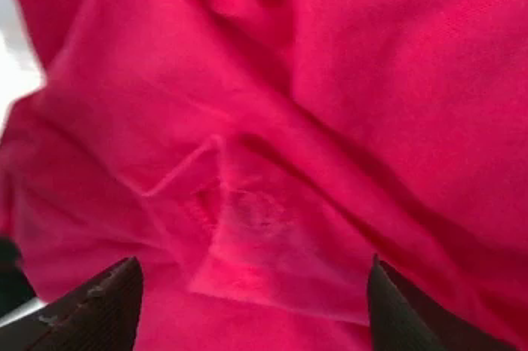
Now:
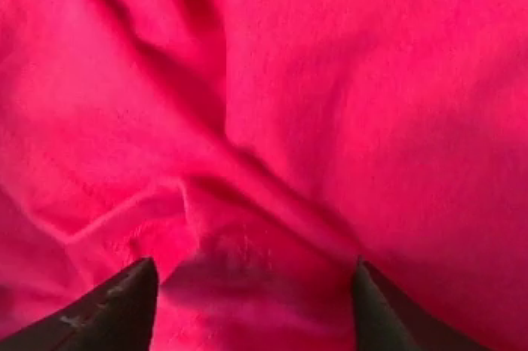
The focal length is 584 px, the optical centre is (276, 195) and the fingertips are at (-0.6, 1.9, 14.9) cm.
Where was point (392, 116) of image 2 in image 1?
[435, 67]
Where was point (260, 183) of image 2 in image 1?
[309, 135]
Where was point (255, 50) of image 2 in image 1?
[317, 18]
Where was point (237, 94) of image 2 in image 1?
[302, 56]
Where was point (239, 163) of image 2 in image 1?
[295, 117]
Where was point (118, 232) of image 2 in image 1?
[186, 186]
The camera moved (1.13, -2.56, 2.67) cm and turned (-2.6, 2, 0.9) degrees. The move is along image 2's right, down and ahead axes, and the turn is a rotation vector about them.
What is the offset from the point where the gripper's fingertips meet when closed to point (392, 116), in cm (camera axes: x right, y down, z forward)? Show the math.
In image 1: (435, 67)
Lens distortion: small
Without the rotation = (435, 67) rotated by (2.6, -2, -0.9) degrees = (413, 38)
Shift in y = 38 - 116 = -78 px
Pixels from centre = 38 - 195 = -157 px
Depth = (focal length * move down - pixels from centre * move ahead) / shift = (584 * (-2.56) - (-157) * 2.67) / (-78) = (-1495.04 - (-419.19)) / (-78) = -1075.85 / (-78) = 13.8 cm
Right of the camera = (x - centre x) * depth / focal length = (392 - 276) * 13.8 / 584 = 2.7 cm
Down from the camera = (y - centre y) * depth / focal length = (116 - 195) * 13.8 / 584 = -1.9 cm
Offset = (right, down, depth) - fingertips = (2.7, -1.9, 13.8) - (-0.6, 1.9, 14.9) = (3.3, -3.8, -1.1) cm
Between the fingers? no
